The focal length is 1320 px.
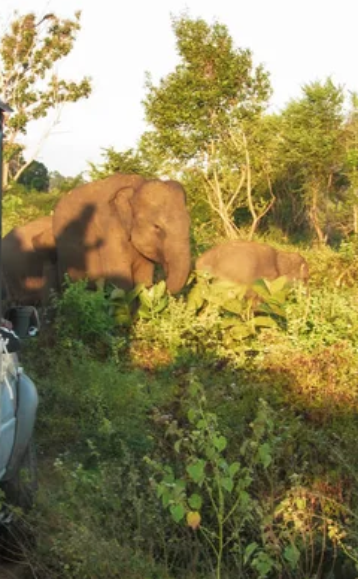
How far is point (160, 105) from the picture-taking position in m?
32.1

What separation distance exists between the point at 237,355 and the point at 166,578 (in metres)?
7.41

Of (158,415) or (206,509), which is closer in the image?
(206,509)

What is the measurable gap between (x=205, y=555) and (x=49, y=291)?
36.0 feet

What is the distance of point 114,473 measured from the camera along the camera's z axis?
6.30 m

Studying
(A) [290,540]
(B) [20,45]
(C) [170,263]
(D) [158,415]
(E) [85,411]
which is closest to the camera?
(A) [290,540]

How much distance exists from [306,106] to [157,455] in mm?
26368

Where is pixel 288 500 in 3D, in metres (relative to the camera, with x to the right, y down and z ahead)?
(0.44, 0.85, 5.33)

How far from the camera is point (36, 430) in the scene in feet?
35.7

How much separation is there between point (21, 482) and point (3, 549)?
1.45 ft

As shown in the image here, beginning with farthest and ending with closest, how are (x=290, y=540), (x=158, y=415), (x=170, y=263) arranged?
(x=170, y=263) > (x=158, y=415) > (x=290, y=540)

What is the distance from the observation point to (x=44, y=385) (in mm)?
11921

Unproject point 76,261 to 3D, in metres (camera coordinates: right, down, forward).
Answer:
(-1.29, -0.35, 16.67)

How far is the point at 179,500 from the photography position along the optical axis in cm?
473

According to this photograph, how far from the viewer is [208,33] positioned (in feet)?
105

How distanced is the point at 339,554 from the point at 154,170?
26.8 metres

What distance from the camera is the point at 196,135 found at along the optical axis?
32.0 meters

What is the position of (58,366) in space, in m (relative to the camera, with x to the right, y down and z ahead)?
(-1.19, 0.76, 13.06)

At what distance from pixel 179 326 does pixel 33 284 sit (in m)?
3.50

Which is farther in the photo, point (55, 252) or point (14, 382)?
point (55, 252)

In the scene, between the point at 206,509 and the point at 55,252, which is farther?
the point at 55,252

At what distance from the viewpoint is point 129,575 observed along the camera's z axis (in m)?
5.09

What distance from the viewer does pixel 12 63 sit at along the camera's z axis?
104 ft
